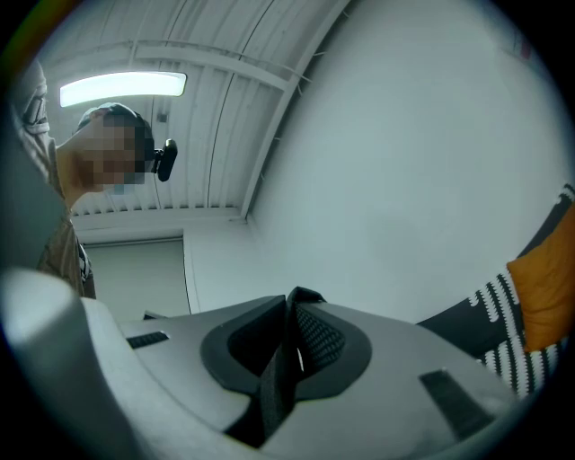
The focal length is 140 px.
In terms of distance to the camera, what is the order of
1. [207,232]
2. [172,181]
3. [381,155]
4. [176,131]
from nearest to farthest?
1. [381,155]
2. [176,131]
3. [172,181]
4. [207,232]

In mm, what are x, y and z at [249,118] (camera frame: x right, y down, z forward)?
(-444, -1260, 1276)

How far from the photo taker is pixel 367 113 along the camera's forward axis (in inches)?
26.37

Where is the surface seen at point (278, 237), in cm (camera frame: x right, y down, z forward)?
(-12.0, 11.6, 161.6)

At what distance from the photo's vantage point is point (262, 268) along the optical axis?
6.040 ft

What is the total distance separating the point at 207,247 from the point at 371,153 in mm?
2037

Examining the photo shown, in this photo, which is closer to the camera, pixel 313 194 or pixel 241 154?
pixel 313 194

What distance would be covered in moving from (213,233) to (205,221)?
0.252 meters

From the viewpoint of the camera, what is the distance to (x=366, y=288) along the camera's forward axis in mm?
787

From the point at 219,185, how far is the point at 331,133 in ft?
5.333

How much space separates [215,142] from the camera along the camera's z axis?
1327 millimetres

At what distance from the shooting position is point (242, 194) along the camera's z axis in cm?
214.2

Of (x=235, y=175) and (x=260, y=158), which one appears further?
(x=235, y=175)

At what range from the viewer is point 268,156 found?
1750 mm

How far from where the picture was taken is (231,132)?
4.339 feet

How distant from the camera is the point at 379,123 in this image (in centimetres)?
62.2

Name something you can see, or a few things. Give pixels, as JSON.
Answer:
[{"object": "black strap", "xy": [274, 386]}]

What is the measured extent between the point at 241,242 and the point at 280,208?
885mm
